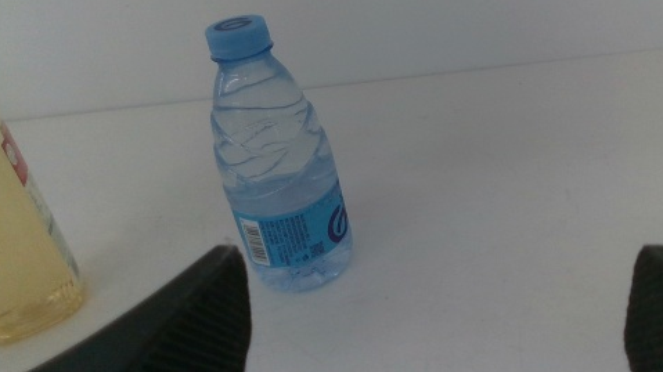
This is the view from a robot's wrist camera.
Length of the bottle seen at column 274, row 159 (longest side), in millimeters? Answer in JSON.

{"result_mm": 165}

